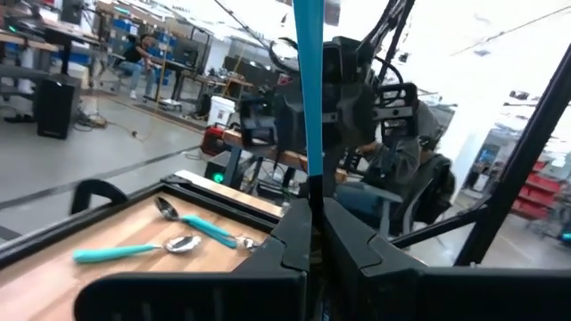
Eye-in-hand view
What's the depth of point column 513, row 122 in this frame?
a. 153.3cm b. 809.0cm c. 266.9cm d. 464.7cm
d
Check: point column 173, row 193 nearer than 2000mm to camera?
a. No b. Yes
b
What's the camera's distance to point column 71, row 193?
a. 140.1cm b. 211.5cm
b
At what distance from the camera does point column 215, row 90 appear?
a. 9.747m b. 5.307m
b
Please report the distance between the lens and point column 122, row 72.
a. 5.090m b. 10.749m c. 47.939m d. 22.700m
a
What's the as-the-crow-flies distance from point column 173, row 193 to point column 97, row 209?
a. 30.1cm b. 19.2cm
b
